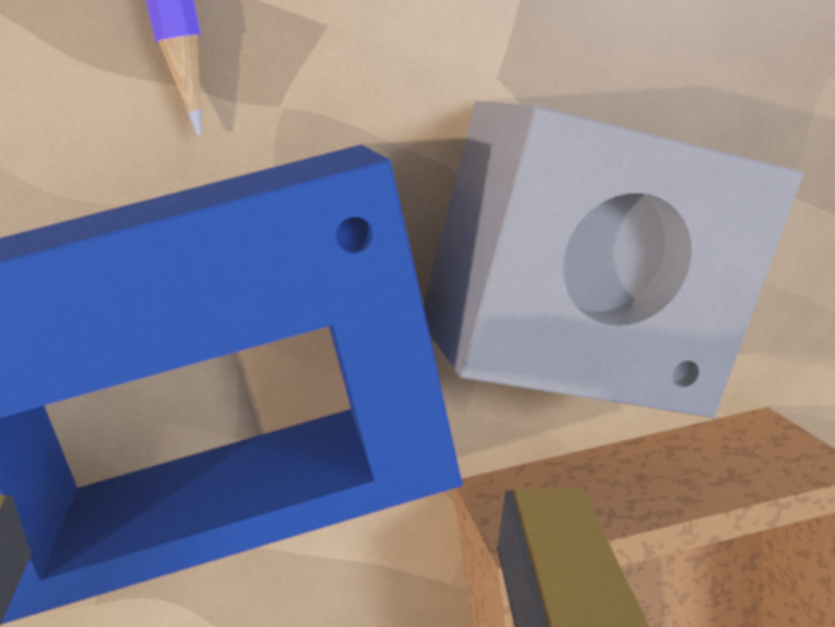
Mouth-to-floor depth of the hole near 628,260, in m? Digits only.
0.010
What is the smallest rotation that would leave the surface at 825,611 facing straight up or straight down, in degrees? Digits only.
90
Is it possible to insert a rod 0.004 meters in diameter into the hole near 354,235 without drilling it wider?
yep
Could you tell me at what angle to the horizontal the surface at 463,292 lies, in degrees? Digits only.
90
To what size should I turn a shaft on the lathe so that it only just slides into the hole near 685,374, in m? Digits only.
0.006
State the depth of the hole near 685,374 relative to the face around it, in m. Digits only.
0.003
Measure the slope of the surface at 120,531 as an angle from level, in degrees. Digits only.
90
